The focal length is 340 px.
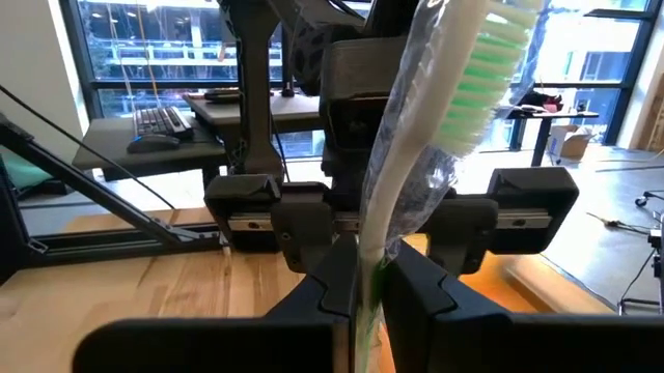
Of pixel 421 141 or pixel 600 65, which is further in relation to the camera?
pixel 600 65

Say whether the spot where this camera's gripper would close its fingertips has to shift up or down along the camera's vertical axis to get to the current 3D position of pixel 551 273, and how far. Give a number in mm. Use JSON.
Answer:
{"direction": "down", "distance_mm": 97}

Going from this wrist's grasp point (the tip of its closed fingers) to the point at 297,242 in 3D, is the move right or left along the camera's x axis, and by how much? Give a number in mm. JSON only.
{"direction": "left", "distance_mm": 31}

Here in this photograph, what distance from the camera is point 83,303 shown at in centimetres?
44.3

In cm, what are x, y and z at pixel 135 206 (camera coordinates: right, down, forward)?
(-32.4, 3.3, 53.2)

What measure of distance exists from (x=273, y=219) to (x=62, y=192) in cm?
341.5

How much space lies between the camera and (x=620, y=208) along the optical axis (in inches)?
107.62

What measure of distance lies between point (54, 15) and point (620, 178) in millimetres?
5273

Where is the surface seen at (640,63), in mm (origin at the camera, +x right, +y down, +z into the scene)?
(3806, -1546, 4201)

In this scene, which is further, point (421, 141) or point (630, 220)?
point (630, 220)

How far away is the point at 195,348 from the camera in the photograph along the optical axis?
35mm

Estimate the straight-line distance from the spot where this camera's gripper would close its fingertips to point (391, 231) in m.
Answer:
0.023

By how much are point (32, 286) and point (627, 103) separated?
5851 mm

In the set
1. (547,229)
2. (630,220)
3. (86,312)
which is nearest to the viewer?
(547,229)

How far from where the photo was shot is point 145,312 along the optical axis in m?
0.430

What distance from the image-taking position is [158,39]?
293.3cm

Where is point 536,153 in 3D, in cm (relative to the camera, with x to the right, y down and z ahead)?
(172.5, -28.2, 290.7)

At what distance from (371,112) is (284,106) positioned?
3.336 feet

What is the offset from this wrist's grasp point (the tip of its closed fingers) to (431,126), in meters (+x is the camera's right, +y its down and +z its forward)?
(0.010, -0.032, -0.035)

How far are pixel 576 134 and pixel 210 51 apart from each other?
401.4cm

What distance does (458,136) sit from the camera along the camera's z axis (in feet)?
0.259

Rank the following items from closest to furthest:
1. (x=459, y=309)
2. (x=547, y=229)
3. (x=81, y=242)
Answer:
1. (x=459, y=309)
2. (x=547, y=229)
3. (x=81, y=242)

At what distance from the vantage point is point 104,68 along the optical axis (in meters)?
2.921

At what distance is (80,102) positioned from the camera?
280.4cm

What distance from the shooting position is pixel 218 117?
0.908 meters

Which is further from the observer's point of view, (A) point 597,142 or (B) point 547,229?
(A) point 597,142

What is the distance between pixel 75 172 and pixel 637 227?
3265mm
